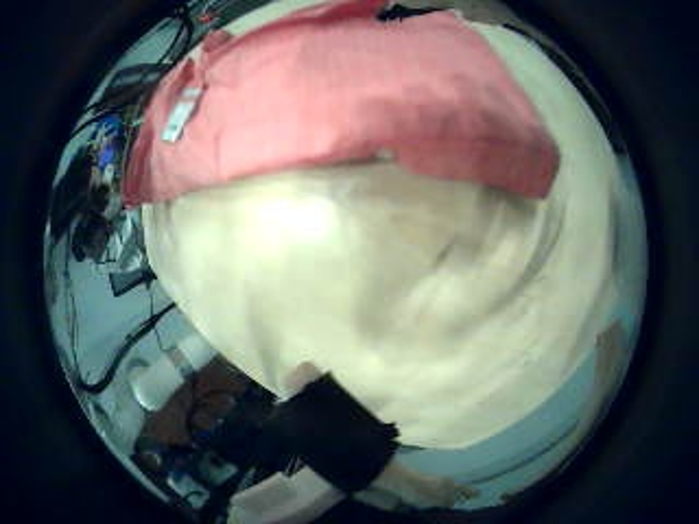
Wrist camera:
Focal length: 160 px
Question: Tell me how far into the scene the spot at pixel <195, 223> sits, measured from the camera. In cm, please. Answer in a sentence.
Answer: In camera coordinates, the spot at pixel <195, 223> has a depth of 18.7 centimeters.

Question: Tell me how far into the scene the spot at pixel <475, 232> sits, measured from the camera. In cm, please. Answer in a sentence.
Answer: In camera coordinates, the spot at pixel <475, 232> has a depth of 9.7 centimeters.

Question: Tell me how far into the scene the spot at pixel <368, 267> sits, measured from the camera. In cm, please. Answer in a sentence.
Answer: In camera coordinates, the spot at pixel <368, 267> has a depth of 12.9 centimeters.

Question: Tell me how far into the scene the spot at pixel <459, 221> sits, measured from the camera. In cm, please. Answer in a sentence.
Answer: In camera coordinates, the spot at pixel <459, 221> has a depth of 9.9 centimeters.

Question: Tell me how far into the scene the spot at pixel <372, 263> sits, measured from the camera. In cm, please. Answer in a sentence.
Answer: In camera coordinates, the spot at pixel <372, 263> has a depth of 12.7 centimeters.

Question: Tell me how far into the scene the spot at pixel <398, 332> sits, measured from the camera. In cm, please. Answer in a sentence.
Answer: In camera coordinates, the spot at pixel <398, 332> has a depth of 13.8 centimeters.

